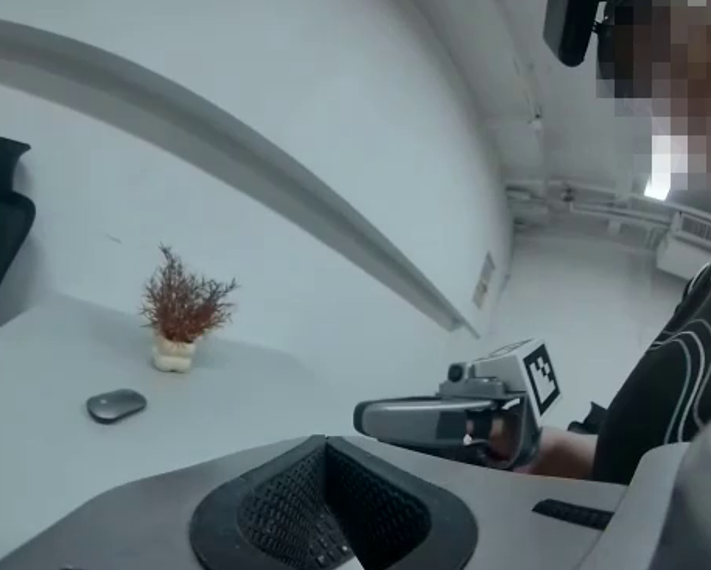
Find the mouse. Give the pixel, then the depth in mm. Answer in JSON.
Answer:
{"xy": [114, 407], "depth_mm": 210}

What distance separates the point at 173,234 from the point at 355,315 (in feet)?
3.264

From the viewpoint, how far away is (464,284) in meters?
1.981

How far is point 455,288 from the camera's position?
73.49 inches

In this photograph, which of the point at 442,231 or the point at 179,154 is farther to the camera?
the point at 442,231

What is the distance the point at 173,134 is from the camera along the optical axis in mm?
615

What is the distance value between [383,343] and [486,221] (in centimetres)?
152.5

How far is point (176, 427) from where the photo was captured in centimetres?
27.2

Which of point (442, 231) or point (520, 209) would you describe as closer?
point (442, 231)

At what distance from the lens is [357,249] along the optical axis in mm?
1278

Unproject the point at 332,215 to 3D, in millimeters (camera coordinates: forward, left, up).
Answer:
(1132, 107, 336)

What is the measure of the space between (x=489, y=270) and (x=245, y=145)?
2.451 metres

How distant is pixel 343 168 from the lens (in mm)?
941

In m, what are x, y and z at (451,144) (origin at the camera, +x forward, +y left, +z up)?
(1.504, -0.667, 0.965)

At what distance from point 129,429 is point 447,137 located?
6.424ft

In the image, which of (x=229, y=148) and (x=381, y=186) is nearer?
(x=229, y=148)

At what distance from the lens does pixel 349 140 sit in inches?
37.07

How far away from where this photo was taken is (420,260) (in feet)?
4.717
